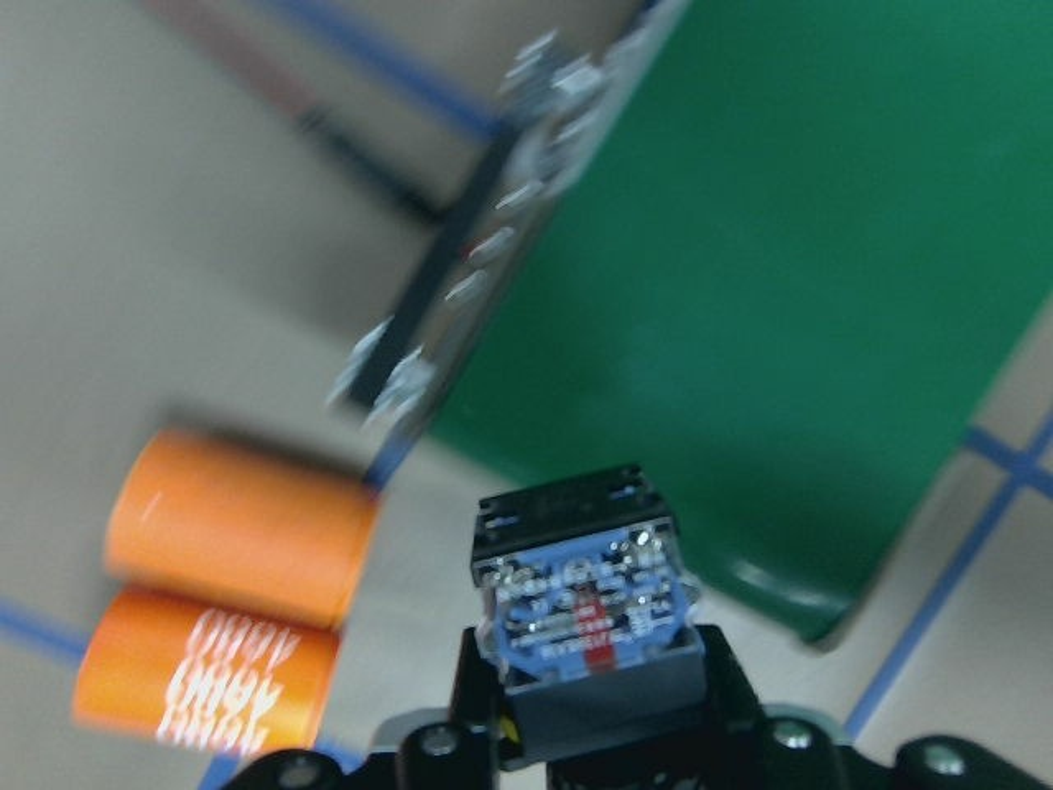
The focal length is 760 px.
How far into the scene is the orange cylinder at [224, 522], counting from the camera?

264 millimetres.

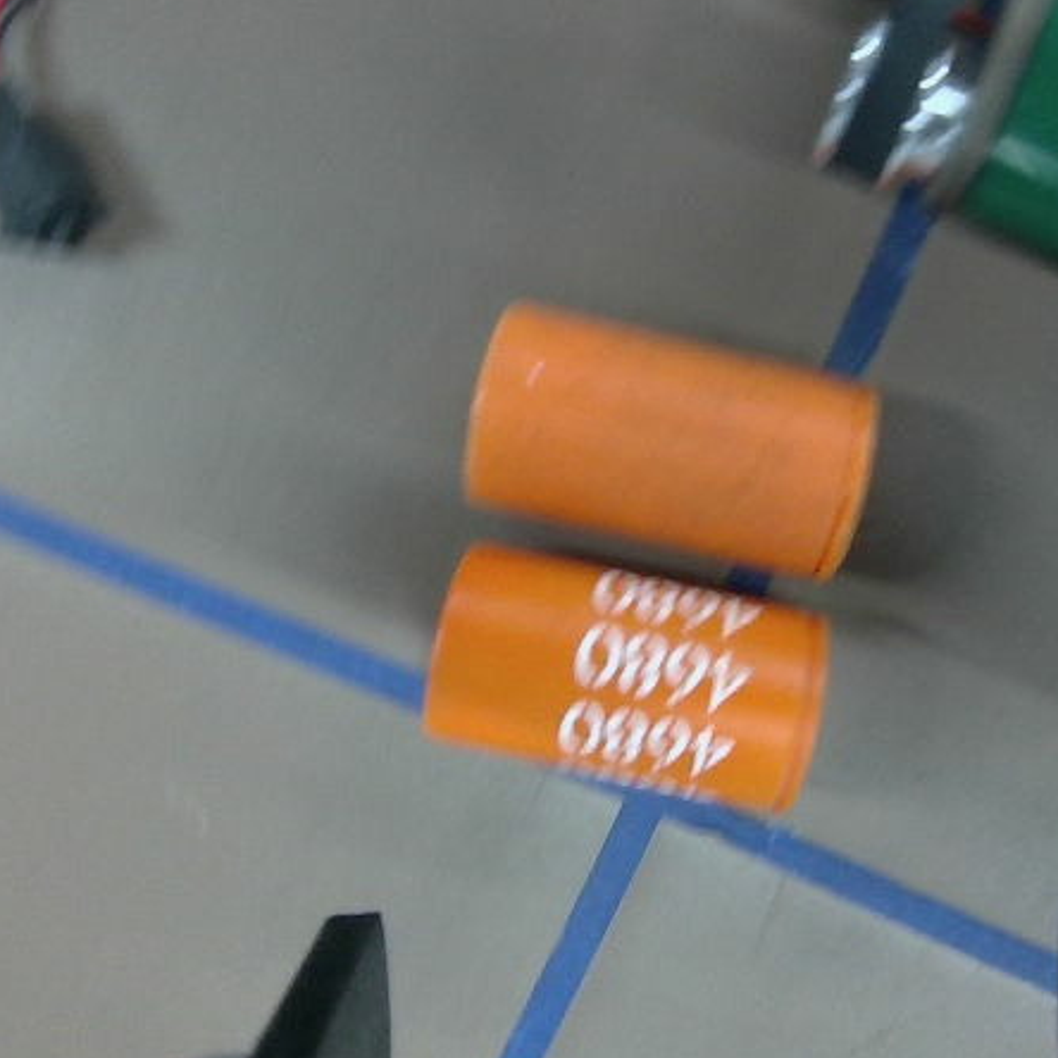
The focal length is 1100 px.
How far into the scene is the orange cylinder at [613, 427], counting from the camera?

225 millimetres.

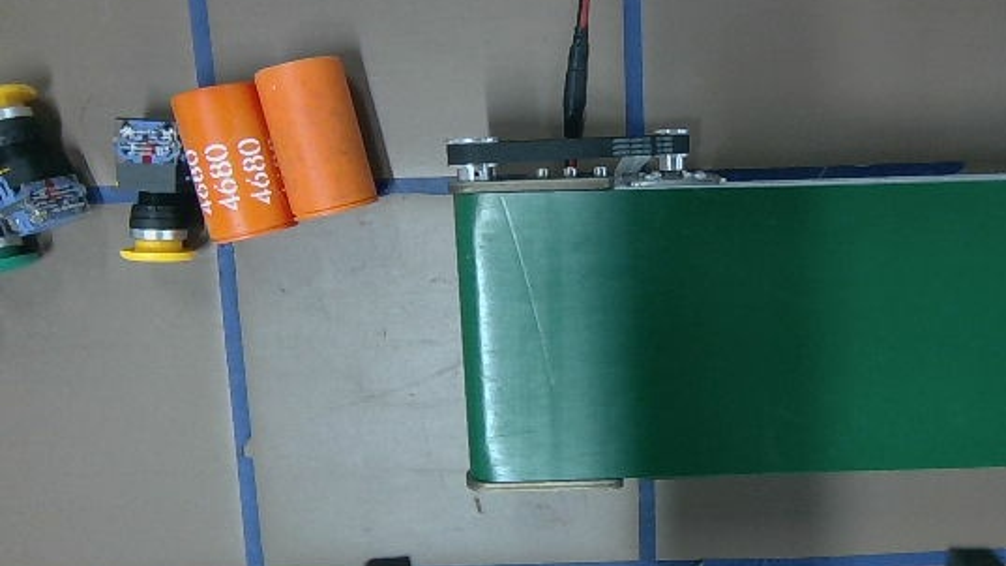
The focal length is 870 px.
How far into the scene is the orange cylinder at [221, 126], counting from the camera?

450 millimetres.

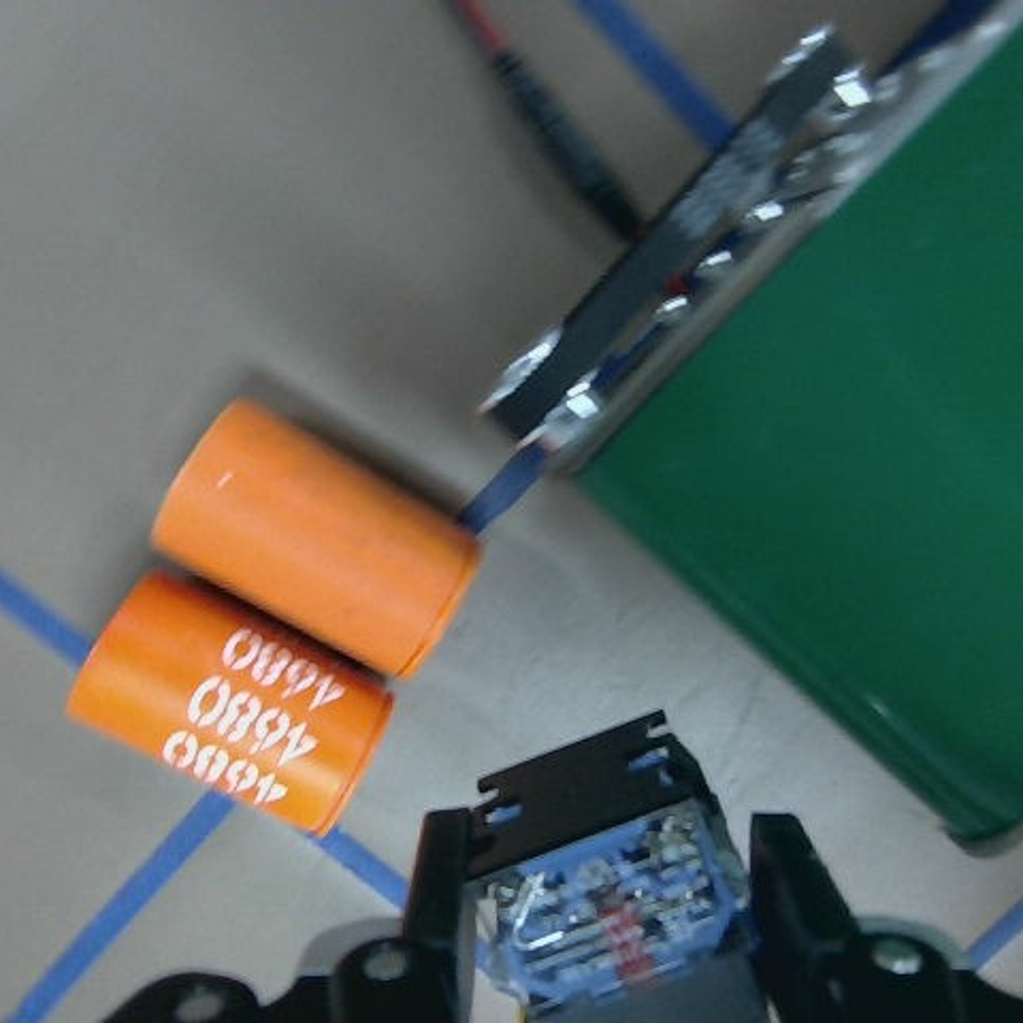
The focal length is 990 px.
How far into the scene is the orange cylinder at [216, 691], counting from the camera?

276 millimetres.

